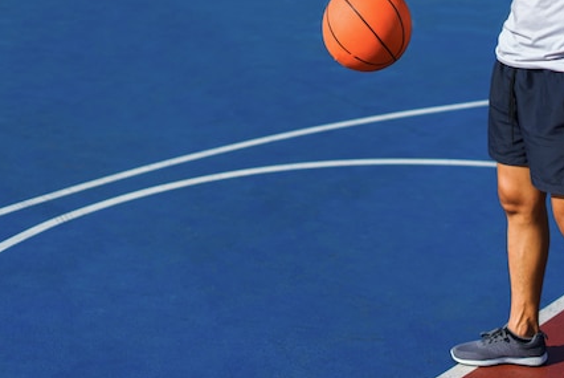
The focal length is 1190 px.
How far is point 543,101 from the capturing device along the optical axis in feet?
15.3

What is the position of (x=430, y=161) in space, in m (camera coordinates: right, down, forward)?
(0.96, -0.18, 7.66)

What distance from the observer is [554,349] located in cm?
539

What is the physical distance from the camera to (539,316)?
569 cm

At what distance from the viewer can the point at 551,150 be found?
463cm

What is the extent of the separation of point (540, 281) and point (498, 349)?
352 millimetres

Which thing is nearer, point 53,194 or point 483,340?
point 483,340

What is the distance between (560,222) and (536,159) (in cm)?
27

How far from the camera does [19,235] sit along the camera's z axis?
21.8 ft

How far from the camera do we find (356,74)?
9.38 metres

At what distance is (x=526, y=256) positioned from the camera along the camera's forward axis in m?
5.10

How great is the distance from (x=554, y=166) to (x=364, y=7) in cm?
162

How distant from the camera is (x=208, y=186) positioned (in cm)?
729

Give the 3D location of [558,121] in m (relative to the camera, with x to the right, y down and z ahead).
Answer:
(1.07, -0.26, 4.60)

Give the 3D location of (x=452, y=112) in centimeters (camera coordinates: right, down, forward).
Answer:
(122, -55, 857)

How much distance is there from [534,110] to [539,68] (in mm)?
166

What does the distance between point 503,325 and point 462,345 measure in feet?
1.19

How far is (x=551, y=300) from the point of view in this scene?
231 inches

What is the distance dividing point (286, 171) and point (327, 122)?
94 cm
